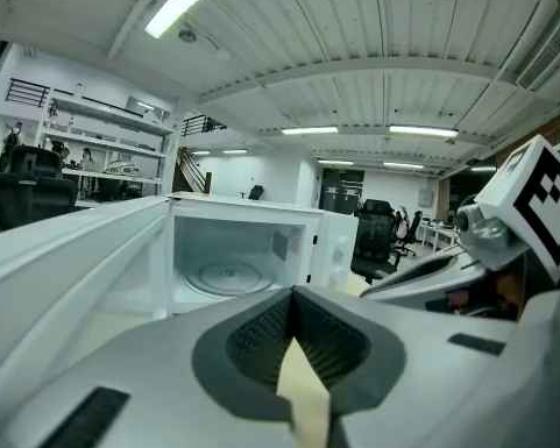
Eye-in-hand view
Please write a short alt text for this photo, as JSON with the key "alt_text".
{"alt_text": "Wide-angle view over a grey gripper towards an open white microwave in a bright room with office chairs and shelves"}
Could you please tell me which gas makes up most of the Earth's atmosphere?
Nitrogen
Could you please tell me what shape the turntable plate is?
Round, like a disc
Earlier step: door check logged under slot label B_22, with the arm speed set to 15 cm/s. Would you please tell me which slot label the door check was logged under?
B_22
In this picture, how far from the camera is the spot at pixel (330, 56) (cm)?
160.3
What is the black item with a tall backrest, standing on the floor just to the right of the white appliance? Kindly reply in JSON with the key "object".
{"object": "office chair"}
